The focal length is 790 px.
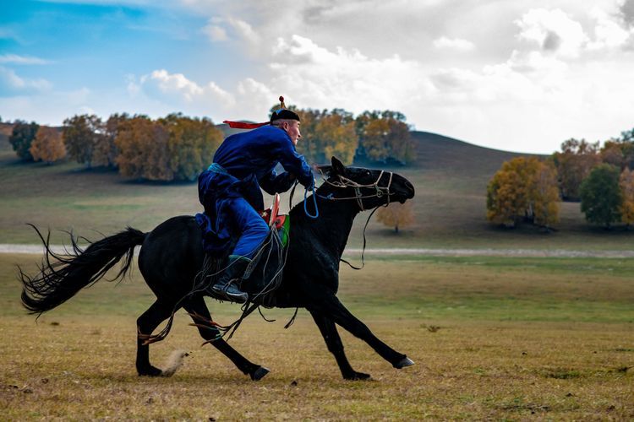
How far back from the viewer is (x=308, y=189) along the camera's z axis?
944 centimetres

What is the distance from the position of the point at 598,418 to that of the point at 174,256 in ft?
16.7

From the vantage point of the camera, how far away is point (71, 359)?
1103 centimetres

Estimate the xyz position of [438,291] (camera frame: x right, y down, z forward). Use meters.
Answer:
(5.96, 3.97, 38.59)

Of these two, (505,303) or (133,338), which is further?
(505,303)

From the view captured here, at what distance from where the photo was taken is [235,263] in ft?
29.9

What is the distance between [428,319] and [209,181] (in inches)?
707

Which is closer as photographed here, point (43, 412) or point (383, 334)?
point (43, 412)

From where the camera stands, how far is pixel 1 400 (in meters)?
7.16

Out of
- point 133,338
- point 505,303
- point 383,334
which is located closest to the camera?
point 133,338

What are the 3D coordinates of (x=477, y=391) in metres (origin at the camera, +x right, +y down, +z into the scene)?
(1.69, 1.91, 8.30)

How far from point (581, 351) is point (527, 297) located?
2335 centimetres

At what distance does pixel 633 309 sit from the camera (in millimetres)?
32031

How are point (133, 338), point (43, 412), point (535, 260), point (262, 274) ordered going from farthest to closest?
1. point (535, 260)
2. point (133, 338)
3. point (262, 274)
4. point (43, 412)

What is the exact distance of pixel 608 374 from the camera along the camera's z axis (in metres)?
10.2

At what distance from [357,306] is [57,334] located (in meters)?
18.0

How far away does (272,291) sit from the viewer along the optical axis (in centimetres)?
934

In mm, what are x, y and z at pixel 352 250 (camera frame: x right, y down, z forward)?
(3467, 3793, 75812)

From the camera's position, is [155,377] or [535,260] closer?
[155,377]

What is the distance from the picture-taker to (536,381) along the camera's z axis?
919 centimetres

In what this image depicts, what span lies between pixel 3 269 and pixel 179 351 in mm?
36604

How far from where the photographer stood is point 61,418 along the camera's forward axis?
648 centimetres

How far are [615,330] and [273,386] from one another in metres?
16.3
